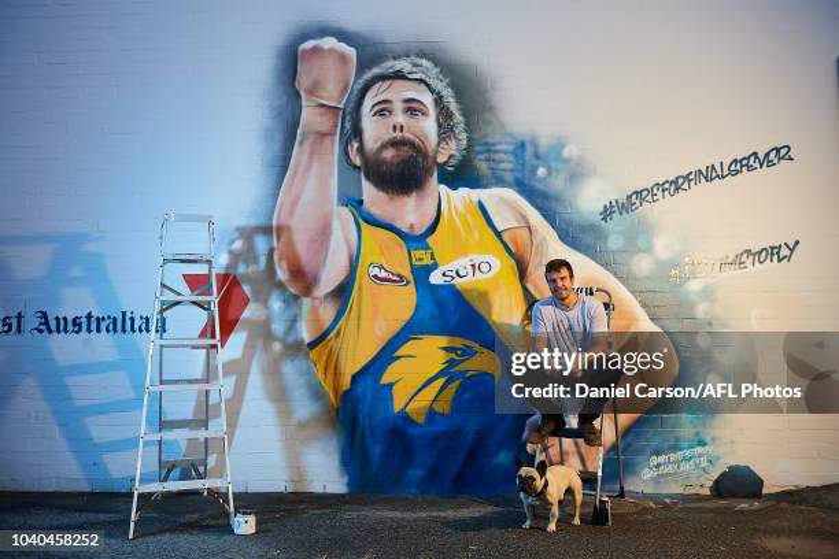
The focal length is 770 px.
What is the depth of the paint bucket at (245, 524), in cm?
515.2
